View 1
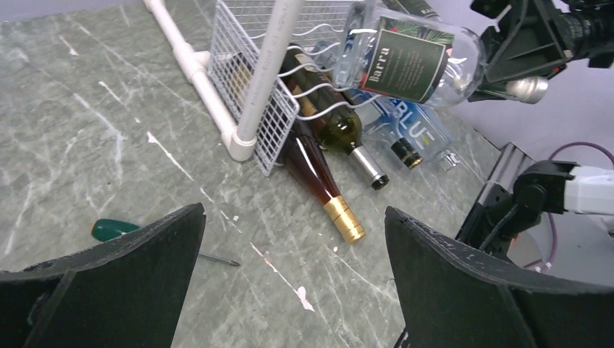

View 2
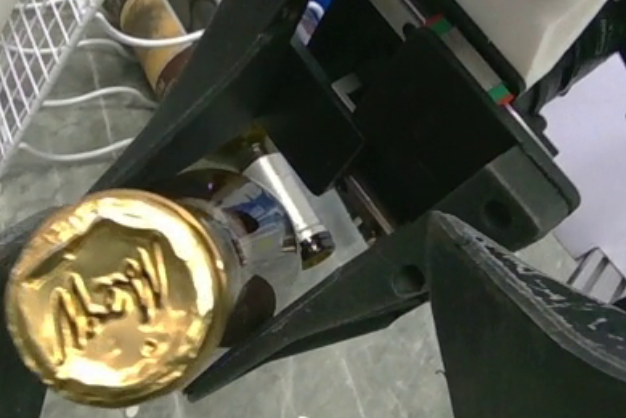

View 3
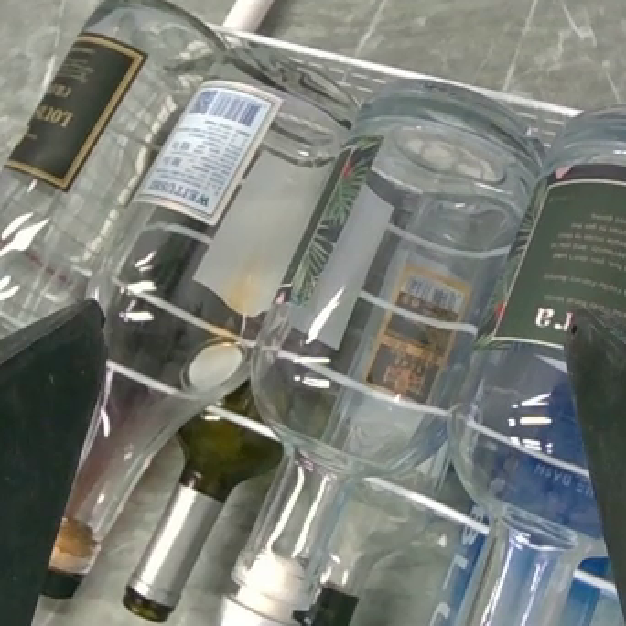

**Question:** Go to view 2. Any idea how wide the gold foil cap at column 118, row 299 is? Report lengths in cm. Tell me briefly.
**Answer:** Something like 3 centimetres.

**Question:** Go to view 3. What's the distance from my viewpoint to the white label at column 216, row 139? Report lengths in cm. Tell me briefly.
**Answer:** Roughly 36 centimetres from the viewpoint.

